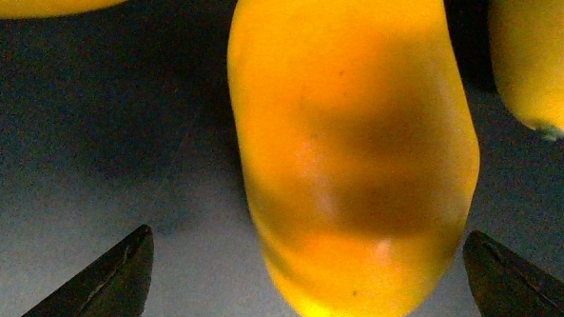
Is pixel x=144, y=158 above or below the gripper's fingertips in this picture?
above
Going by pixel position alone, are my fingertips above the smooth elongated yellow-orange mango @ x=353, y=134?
no
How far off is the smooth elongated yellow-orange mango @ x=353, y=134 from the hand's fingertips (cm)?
3.6 centimetres
